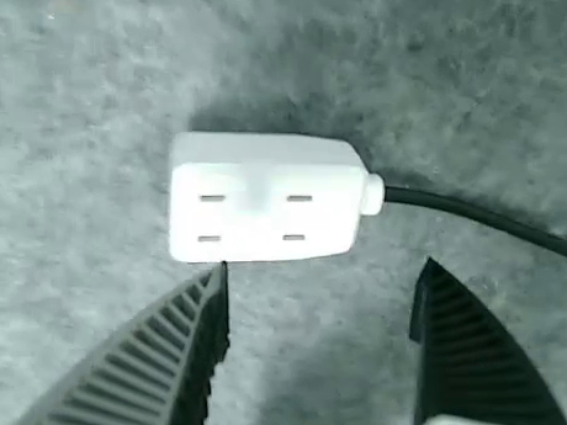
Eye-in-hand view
Which is the closer of the two, the spot at pixel (254, 375) or the spot at pixel (35, 96)?
Answer: The spot at pixel (35, 96).
Need to know if the spot at pixel (401, 245) is further from the camera than the spot at pixel (215, 143). Write 1 for yes and 0 for no.
Answer: 1
How distant is the spot at pixel (254, 375) from the spot at pixel (215, 143)?
Answer: 90 mm.
How much farther off is the spot at pixel (509, 266) than the spot at pixel (428, 60)?
Answer: 36 mm.
What's the distance to the spot at pixel (281, 286) from the camera position?
Answer: 163 mm.
